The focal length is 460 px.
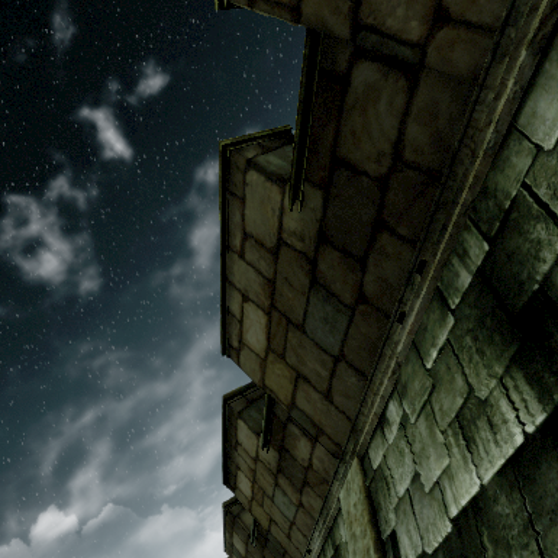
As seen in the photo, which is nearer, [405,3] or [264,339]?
[405,3]

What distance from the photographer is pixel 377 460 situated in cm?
339

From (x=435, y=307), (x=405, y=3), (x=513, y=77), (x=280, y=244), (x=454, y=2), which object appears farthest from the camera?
(x=280, y=244)

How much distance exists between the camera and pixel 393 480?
3.14 meters

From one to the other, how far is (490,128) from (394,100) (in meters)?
0.64

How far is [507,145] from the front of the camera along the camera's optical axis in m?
1.90

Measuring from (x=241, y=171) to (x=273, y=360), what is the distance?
6.35 ft

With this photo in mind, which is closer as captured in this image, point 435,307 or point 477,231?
point 477,231

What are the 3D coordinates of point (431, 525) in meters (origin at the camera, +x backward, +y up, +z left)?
(-2.59, -1.37, -0.83)

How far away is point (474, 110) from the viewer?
2.18 meters

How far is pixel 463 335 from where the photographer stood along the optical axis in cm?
226

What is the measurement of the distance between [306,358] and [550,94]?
2920 mm

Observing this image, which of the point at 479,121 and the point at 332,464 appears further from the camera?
the point at 332,464

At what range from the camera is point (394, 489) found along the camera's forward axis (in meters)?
3.11

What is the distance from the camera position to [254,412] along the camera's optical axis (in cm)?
610

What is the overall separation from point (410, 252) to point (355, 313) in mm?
763

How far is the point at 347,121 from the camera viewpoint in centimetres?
274

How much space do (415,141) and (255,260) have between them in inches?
75.4

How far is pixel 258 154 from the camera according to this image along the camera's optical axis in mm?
3686

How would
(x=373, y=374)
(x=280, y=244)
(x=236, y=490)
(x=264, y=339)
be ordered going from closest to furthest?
1. (x=373, y=374)
2. (x=280, y=244)
3. (x=264, y=339)
4. (x=236, y=490)

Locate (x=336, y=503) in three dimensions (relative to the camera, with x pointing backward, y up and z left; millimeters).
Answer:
(-4479, -2190, -545)

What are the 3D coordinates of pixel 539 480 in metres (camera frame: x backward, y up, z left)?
(-1.72, -0.73, -0.93)

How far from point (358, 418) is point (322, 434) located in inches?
31.1
